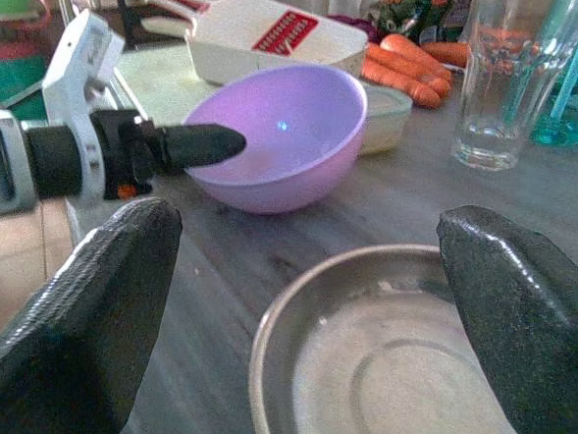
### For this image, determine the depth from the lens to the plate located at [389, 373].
Close to 18.6 cm.

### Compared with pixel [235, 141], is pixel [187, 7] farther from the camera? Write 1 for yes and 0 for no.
1

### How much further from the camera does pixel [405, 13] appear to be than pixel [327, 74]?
by 29.3 cm

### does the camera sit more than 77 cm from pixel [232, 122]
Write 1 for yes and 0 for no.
0

